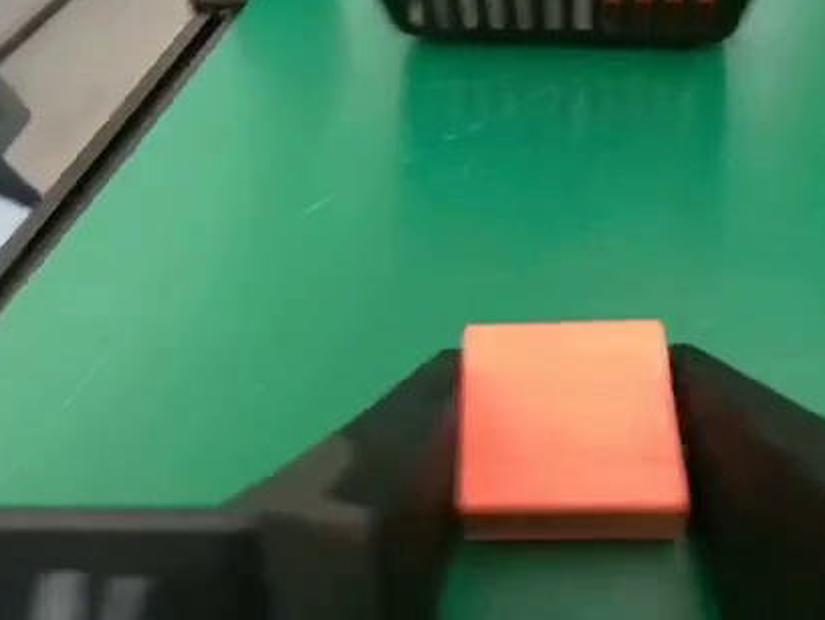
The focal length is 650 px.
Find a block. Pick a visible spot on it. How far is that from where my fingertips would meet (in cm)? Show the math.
Where the fingertips would meet: at (561, 372), depth ≈ 10.9 cm
Block: at (569, 473), depth ≈ 8.9 cm
Ahead = object depth - fingertip depth = 8.9 - 10.9 = -2.0 cm
Right of the fingertips ≈ -0.1 cm
Down from the fingertips ≈ 1.0 cm
Total distance = √(ahead² + right² + down²) = √((-2.0)² + (-0.1)² + 1.0²) = 2.2 cm
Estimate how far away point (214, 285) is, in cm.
12.5
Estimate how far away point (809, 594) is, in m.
0.07
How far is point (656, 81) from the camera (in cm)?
14.9
